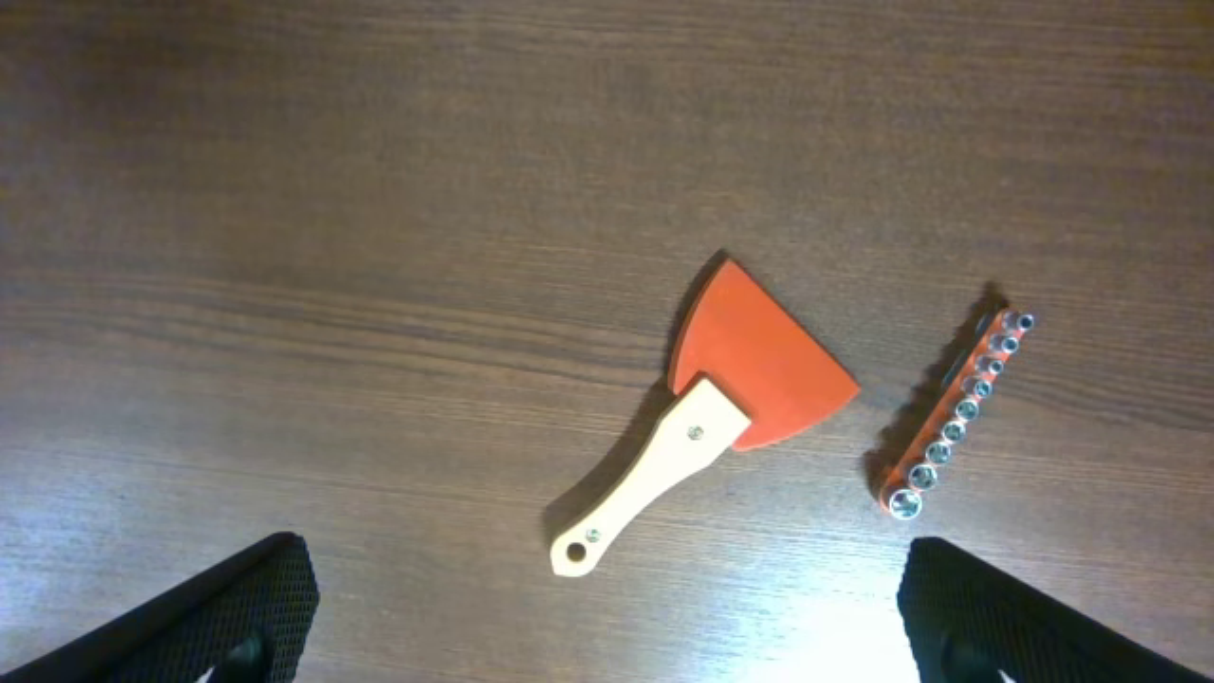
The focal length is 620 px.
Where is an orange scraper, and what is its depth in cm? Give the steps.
Position in the image: (761, 382)
Endpoints: (552, 566), (796, 322)
Apparent size = sqrt((796 - 552)**2 + (566 - 322)**2) = 345 px
True size ~ 18.0 cm
Distance = focal length * true size / apparent size = 620 * 18.0 / 345 = 32.3 cm
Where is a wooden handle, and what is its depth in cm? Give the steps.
Position in the image: (702, 425)
Endpoints: (554, 571), (727, 398)
Apparent size = sqrt((727 - 554)**2 + (571 - 398)**2) = 245 px
True size ~ 12.8 cm
Distance = focal length * true size / apparent size = 620 * 12.8 / 245 = 32.4 cm
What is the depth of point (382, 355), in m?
0.334
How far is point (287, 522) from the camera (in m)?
0.341
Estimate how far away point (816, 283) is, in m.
0.323
